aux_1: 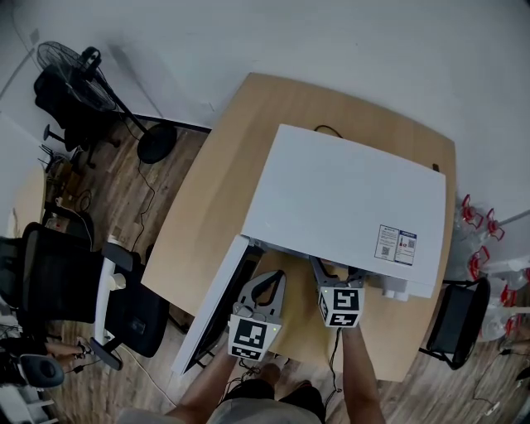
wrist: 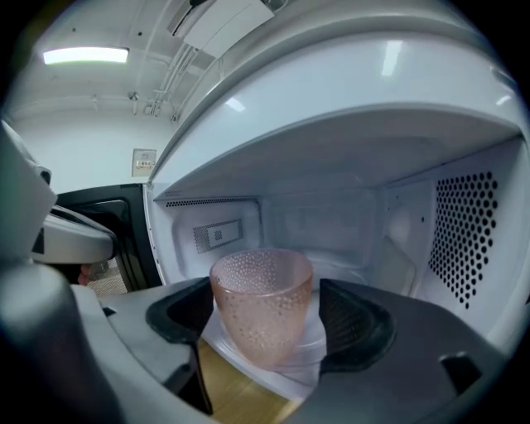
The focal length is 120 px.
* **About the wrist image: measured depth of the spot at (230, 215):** 288 mm.
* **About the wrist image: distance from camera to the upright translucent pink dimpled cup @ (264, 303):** 58 mm.
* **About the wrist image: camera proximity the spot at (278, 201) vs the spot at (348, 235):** The spot at (348, 235).
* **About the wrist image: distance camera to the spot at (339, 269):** 252 mm.
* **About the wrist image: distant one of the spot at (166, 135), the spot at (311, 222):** The spot at (166, 135).
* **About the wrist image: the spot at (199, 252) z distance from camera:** 227 mm.
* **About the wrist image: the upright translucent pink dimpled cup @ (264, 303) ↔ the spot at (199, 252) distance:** 214 mm.
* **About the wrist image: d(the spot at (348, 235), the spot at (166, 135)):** 3116 mm.
